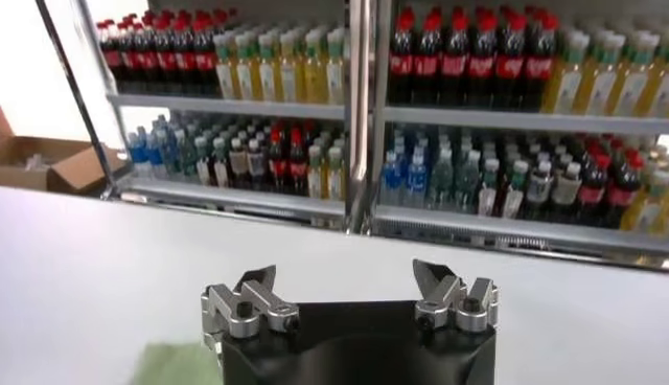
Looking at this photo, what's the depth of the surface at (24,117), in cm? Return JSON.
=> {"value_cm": 225.6}
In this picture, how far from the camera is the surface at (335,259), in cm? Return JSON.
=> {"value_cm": 34.8}
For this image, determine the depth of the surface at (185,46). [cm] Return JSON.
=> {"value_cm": 107.1}
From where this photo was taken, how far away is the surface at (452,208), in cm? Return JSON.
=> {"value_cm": 111.1}
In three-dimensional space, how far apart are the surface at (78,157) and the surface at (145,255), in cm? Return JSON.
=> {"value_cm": 209.4}
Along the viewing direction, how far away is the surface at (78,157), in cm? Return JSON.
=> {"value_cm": 198.0}
